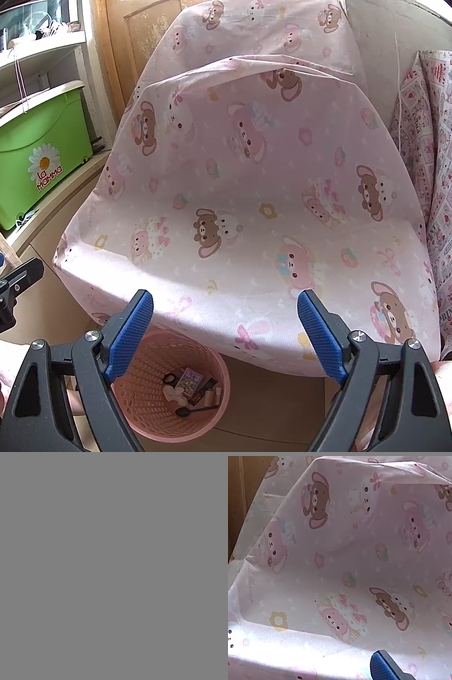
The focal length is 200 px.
> Give the depth of pixel (446,570) relative to the camera. Tell me briefly.
The depth of pixel (446,570) is 39.7 cm.
> How far away from the viewer does pixel (340,615) sit? Tell me briefly.
Judging by eye, pixel (340,615) is 28.8 cm from the camera.
> Which sits in front relative to the camera, pixel (232,469) or pixel (307,516)? Use a full sentence.
Between pixel (232,469) and pixel (307,516), the one closer to the camera is pixel (307,516).
> Depth-wise, pixel (407,541) or pixel (442,583): which comes first? Use a full sentence.
In the comparison between pixel (407,541) and pixel (442,583), the closer to the camera is pixel (407,541).
> Checking: how far is pixel (359,581) from my camera right now? Tell me briefly.
The depth of pixel (359,581) is 36.5 cm.
> What's the straight distance from pixel (359,581) over to pixel (442,583)? Use a full sentence.
Pixel (442,583) lies at a distance from pixel (359,581) of about 19.8 cm.
